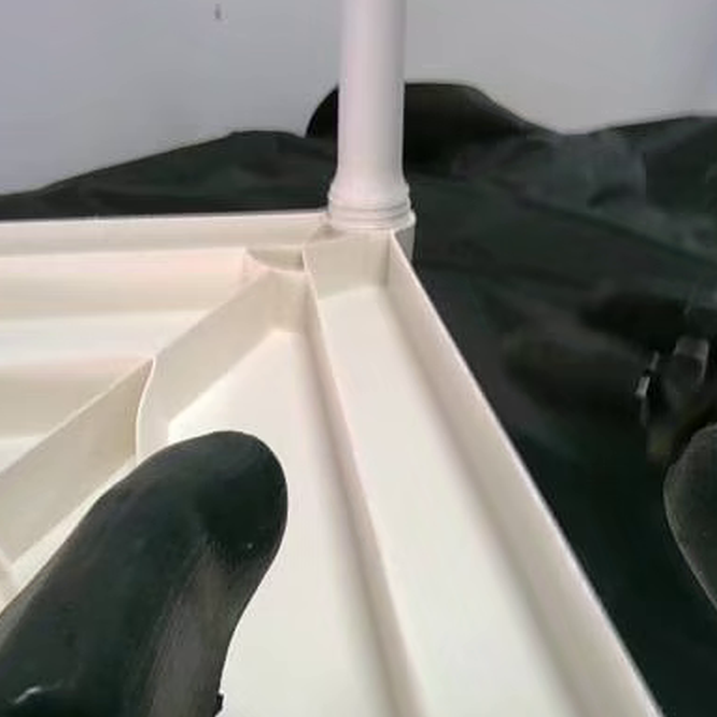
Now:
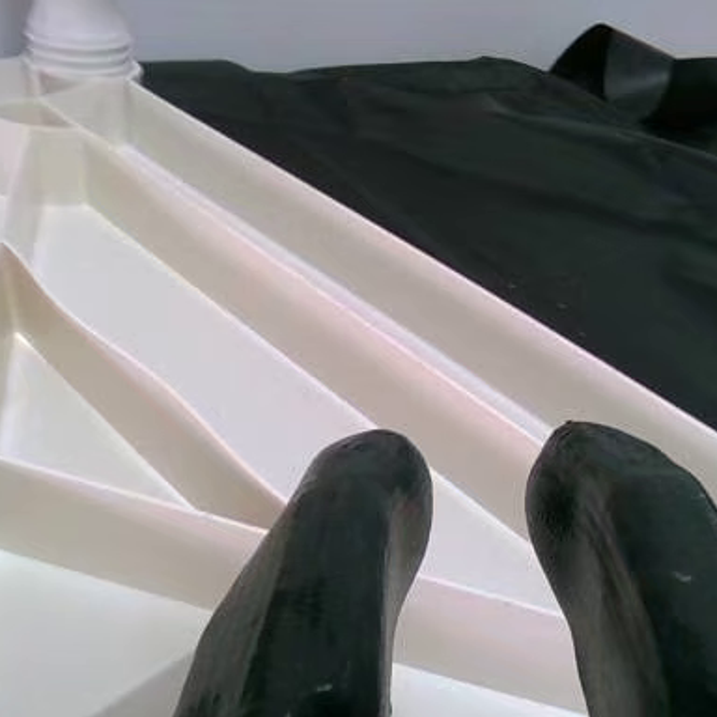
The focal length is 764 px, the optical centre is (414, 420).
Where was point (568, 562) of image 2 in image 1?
on the gripper
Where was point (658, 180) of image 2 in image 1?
hidden
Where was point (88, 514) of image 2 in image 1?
out of view
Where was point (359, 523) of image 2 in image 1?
on the gripper
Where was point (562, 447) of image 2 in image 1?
on the gripper
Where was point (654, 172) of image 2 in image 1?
hidden
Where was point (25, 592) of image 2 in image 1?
out of view
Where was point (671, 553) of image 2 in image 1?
on the gripper
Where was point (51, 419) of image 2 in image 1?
out of view
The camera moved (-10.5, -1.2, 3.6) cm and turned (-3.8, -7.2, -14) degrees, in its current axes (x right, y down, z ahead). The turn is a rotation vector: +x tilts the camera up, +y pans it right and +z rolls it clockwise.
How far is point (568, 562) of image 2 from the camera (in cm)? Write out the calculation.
Same point in image 1: it moves with the camera, so can't triangulate
Depth: about 8.5 cm
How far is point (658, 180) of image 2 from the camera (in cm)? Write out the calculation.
Same point in image 1: hidden, so can't triangulate
Depth: about 41.4 cm
